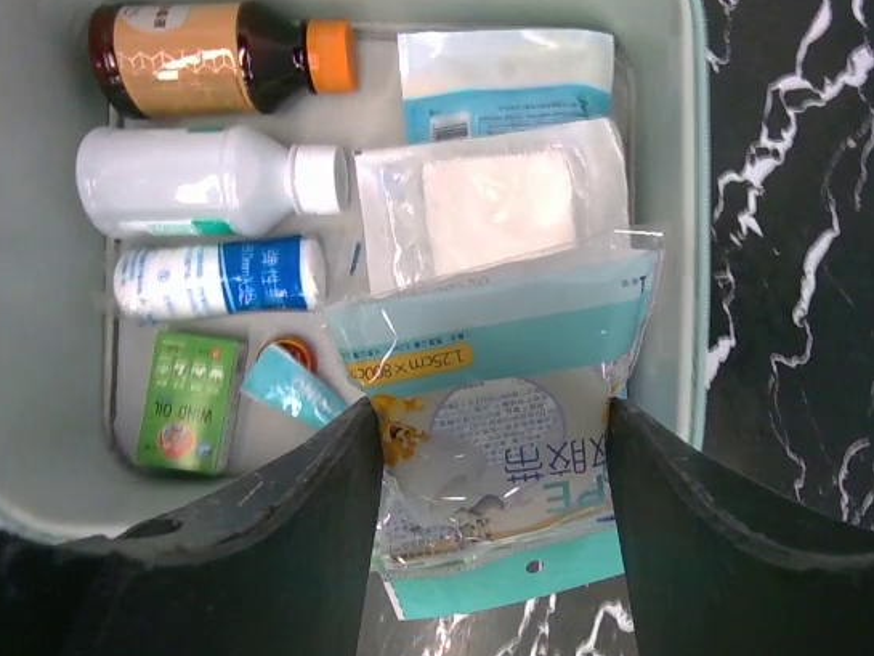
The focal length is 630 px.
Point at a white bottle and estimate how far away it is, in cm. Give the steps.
Pixel: (148, 182)
Edge pixels: (77, 181), (347, 181)
Span in pixels = 347 - 77 = 270 px
Physical span ~ 10.2 cm
Depth = focal length * physical span / span in pixels = 630 * 10.2 / 270 = 23.8 cm
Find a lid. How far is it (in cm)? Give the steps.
Pixel: (318, 175)
Edge pixels: (319, 146), (319, 214)
Span in pixels = 214 - 146 = 68 px
Physical span ~ 2.7 cm
Depth = focal length * physical span / span in pixels = 630 * 2.7 / 68 = 25.0 cm
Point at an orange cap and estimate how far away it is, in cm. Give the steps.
Pixel: (329, 37)
Edge pixels: (308, 56), (355, 54)
Span in pixels = sqrt((355 - 308)**2 + (56 - 54)**2) = 47 px
Physical span ~ 1.9 cm
Depth = focal length * physical span / span in pixels = 630 * 1.9 / 47 = 25.5 cm
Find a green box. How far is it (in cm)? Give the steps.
Pixel: (198, 368)
Edge pixels: (180, 468), (200, 335)
Span in pixels = sqrt((200 - 180)**2 + (468 - 335)**2) = 134 px
Physical span ~ 5.7 cm
Depth = focal length * physical span / span in pixels = 630 * 5.7 / 134 = 26.8 cm
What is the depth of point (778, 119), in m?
0.303
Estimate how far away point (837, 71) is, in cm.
30.4
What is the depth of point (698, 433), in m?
0.217
